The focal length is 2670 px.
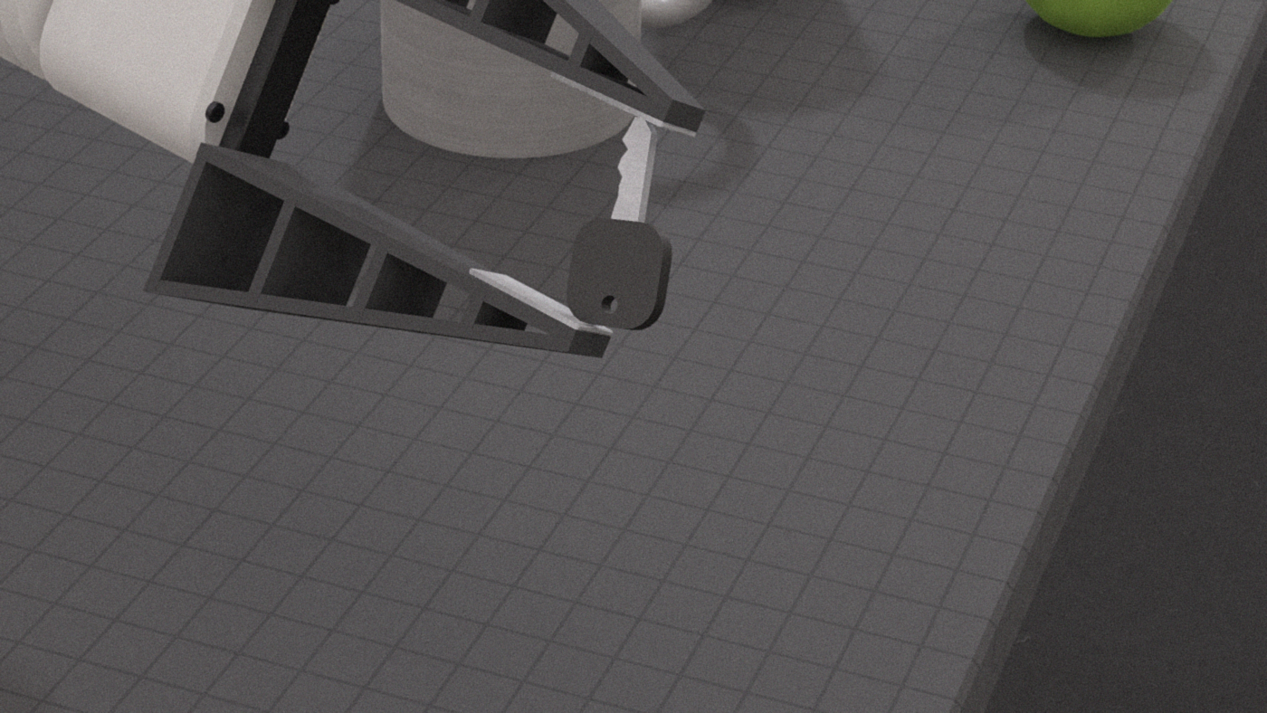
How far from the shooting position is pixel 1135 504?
2.266 m

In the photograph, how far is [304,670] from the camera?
63.2cm

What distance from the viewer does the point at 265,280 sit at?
0.591 meters

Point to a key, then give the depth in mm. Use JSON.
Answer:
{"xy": [623, 249], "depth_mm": 558}

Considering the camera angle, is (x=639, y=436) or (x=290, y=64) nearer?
(x=290, y=64)

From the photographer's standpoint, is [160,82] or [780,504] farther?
[780,504]

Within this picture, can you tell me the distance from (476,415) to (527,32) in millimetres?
169

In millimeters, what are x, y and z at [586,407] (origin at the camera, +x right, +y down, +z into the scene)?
(-13, 14, 733)

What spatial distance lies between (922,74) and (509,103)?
15.6 cm

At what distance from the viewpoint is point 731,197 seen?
838mm

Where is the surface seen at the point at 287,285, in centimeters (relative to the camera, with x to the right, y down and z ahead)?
(-7.7, -1.6, 59.8)

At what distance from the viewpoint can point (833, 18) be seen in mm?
953

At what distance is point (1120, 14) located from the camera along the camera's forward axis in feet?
3.021

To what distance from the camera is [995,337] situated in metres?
0.770

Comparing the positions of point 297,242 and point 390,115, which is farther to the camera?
point 390,115

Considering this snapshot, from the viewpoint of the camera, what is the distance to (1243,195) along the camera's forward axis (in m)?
2.742

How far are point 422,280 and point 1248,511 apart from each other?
69.69 inches
